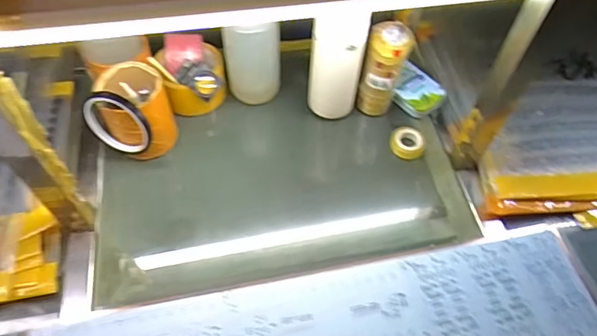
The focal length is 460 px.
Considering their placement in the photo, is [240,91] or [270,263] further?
[240,91]

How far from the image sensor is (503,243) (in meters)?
0.544

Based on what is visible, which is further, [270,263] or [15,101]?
[270,263]

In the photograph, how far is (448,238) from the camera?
1.841ft

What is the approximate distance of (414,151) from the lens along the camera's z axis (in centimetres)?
61.7

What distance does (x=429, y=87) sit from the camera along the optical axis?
65.6 centimetres

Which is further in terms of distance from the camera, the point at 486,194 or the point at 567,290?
the point at 486,194

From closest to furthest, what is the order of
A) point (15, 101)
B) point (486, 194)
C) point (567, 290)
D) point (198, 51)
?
1. point (15, 101)
2. point (567, 290)
3. point (486, 194)
4. point (198, 51)

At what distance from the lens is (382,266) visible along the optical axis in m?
0.538

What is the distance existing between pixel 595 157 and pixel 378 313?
36.6 centimetres

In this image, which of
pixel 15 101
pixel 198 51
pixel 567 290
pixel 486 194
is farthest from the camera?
pixel 198 51

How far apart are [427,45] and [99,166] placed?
0.534 metres

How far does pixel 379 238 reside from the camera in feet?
1.841

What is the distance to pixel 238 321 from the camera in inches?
19.02

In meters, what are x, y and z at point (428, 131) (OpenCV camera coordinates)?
(0.181, -0.051, 0.635)

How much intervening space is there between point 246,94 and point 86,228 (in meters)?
0.274

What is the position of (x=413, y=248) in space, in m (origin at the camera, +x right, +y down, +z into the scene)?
(0.140, 0.098, 0.555)

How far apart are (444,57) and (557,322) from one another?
407 mm

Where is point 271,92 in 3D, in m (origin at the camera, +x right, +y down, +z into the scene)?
(-0.040, -0.109, 0.660)

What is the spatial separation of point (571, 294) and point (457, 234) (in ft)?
0.439

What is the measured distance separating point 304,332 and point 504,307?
0.738 feet

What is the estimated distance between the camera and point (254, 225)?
56.9cm

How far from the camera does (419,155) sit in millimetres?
618
